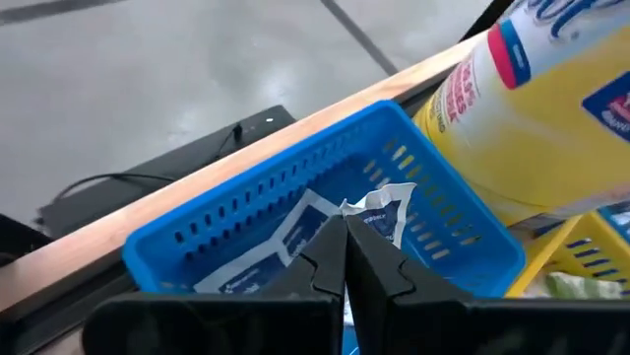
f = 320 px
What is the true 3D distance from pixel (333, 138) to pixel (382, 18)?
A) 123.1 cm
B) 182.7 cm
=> B) 182.7 cm
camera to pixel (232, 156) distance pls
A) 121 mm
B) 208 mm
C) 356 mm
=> B) 208 mm
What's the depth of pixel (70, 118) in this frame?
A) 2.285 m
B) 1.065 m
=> B) 1.065 m
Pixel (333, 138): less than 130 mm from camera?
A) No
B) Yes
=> A) No
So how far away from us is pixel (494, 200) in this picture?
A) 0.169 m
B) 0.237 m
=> A) 0.169 m
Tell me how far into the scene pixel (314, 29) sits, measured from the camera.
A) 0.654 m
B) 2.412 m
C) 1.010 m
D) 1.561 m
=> D) 1.561 m
